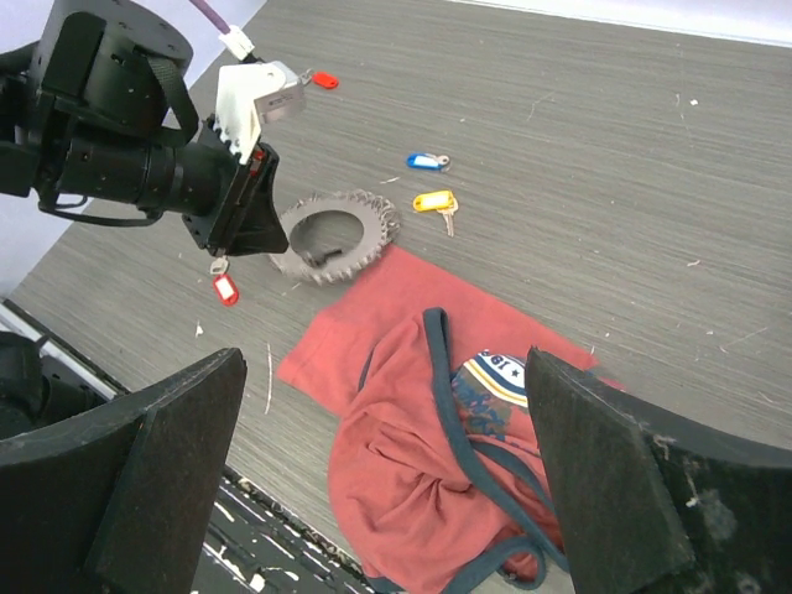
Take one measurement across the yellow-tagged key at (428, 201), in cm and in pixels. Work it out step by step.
Real size ~ 4.8 cm
Endpoints: (413, 204), (453, 198)
Size in pixels = sqrt((453 - 413)**2 + (204 - 198)**2) = 40 px
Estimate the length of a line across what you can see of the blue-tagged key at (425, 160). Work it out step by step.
Real size ~ 5.3 cm
Endpoints: (406, 159), (448, 163)
Size in pixels = sqrt((448 - 406)**2 + (163 - 159)**2) = 42 px
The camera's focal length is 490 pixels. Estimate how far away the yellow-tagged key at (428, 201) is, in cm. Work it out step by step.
Distance = focal length * real size / size in pixels = 490 * 4.8 / 40 = 58.8 cm
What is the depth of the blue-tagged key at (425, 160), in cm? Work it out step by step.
Distance = focal length * real size / size in pixels = 490 * 5.3 / 42 = 61.8 cm
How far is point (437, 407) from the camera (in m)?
0.40
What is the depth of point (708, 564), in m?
0.07
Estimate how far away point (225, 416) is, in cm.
13.5
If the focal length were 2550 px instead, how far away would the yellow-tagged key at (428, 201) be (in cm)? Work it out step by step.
Distance = focal length * real size / size in pixels = 2550 * 4.8 / 40 = 306.0 cm
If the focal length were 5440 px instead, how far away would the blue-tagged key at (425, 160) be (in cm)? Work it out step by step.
Distance = focal length * real size / size in pixels = 5440 * 5.3 / 42 = 686.5 cm
